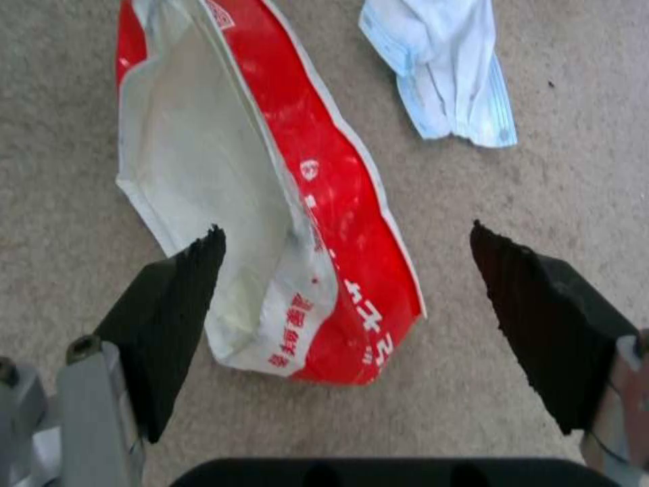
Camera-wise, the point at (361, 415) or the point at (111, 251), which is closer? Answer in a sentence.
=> The point at (111, 251) is nearer the lens.
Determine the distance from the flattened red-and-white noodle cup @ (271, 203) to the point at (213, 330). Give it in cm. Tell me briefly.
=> 4.8 centimetres
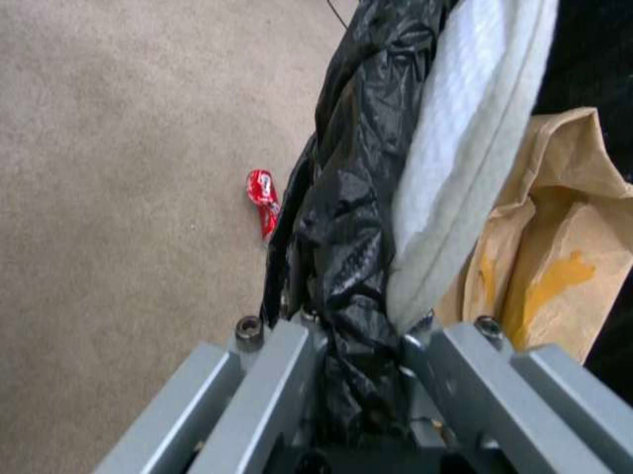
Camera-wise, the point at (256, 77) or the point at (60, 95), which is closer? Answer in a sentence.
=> The point at (60, 95) is nearer the lens.
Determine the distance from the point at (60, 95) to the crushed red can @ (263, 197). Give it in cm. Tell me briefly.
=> 39.9 centimetres
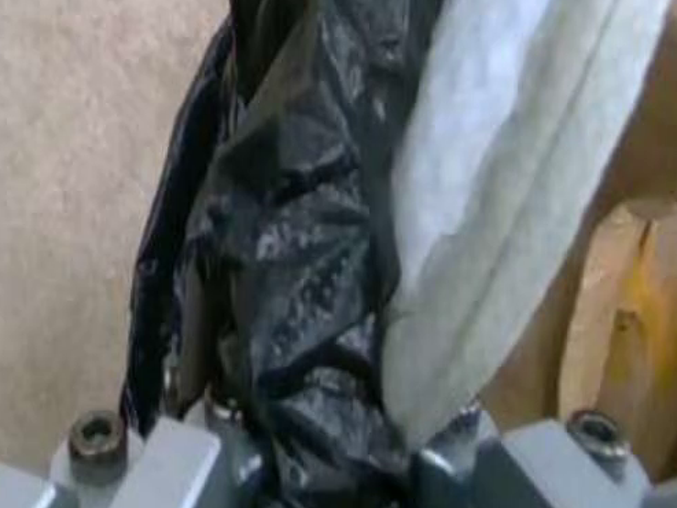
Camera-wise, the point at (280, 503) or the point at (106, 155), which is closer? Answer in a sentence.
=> The point at (280, 503) is nearer the lens.
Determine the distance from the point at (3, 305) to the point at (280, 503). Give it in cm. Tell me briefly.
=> 33.8 centimetres
